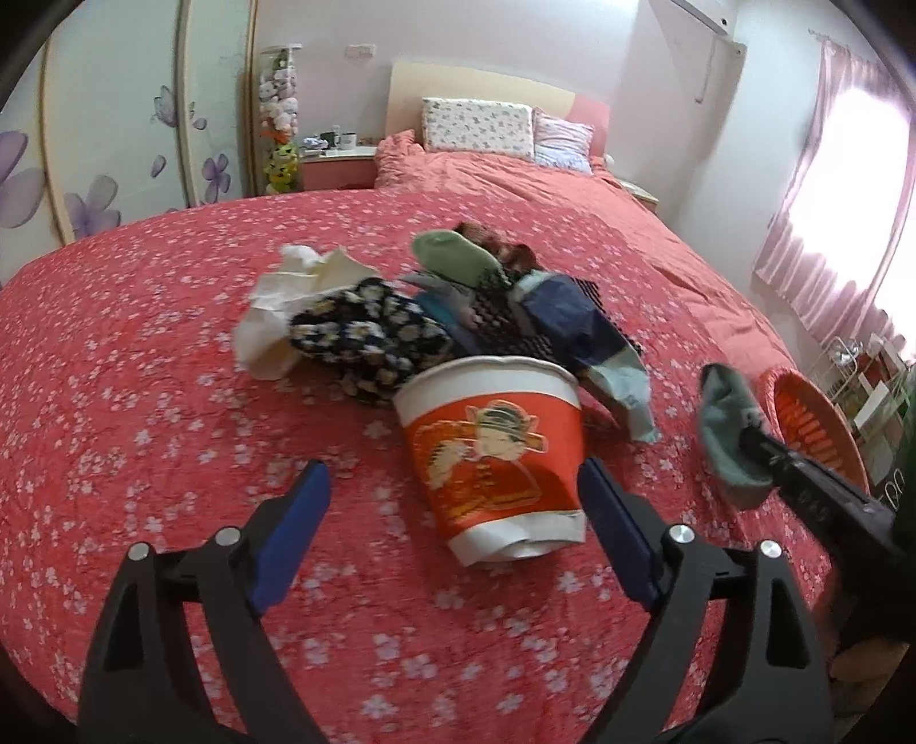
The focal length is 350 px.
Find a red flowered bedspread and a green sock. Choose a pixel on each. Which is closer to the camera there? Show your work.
Red flowered bedspread: at (548, 652), depth: about 10.9 cm
Green sock: at (446, 254), depth: about 20.4 cm
Compare the depths: 10.9 < 20.4
Answer: red flowered bedspread
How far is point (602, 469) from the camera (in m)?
0.10
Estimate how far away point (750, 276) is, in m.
1.87
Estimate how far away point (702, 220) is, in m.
2.23
